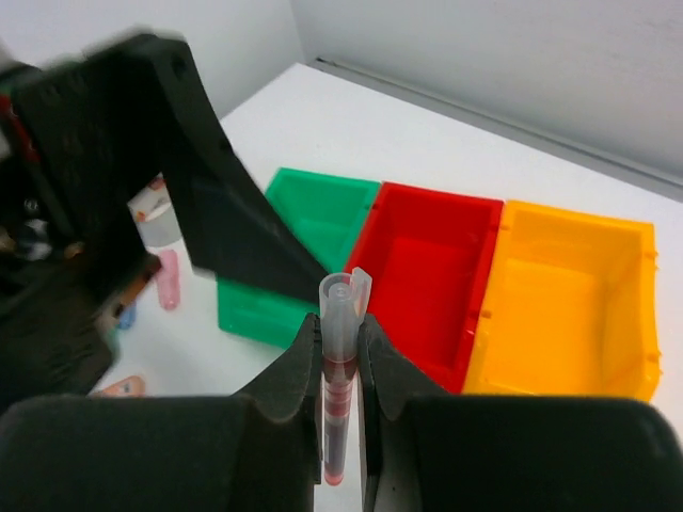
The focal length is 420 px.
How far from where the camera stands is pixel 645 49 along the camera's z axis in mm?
433

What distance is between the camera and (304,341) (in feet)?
0.371

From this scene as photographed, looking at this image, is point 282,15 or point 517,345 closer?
point 517,345

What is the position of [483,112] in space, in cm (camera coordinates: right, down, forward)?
(20.2, -21.6, 61.5)

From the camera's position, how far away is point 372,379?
0.289 ft

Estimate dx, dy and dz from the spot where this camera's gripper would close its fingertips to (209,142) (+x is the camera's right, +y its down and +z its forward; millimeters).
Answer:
(-49, -67, 7)

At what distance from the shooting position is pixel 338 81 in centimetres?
68.2

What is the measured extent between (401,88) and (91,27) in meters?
0.455

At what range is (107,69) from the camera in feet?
0.432

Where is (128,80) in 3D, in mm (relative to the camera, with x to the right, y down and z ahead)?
(-73, -60, 139)

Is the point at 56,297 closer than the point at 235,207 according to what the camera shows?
Yes

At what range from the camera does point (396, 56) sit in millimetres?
673

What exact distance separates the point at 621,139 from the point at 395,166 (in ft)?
0.914

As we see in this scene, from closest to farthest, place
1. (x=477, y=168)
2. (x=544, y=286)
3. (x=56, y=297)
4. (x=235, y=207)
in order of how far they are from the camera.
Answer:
(x=56, y=297) < (x=235, y=207) < (x=544, y=286) < (x=477, y=168)

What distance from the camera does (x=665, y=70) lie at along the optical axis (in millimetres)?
434

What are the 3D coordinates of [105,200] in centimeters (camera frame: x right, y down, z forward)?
(-8.2, -2.0, 14.1)

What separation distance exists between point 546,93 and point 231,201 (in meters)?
0.521

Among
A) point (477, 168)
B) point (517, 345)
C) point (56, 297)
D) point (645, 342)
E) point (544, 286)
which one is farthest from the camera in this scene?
point (477, 168)

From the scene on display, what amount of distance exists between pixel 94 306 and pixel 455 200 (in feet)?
1.054

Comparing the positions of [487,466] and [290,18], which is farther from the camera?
[290,18]

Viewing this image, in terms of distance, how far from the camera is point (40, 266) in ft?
0.426

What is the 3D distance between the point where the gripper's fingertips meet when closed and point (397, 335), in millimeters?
266

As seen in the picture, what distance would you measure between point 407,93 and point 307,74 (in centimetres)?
17.6

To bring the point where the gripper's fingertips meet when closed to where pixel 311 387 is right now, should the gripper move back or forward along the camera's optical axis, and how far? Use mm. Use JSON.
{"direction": "back", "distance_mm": 63}

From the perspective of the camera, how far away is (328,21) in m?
0.728

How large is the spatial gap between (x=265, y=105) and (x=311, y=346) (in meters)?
0.644

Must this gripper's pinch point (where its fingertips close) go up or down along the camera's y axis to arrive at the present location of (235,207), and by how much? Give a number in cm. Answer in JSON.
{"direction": "up", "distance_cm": 4.4}
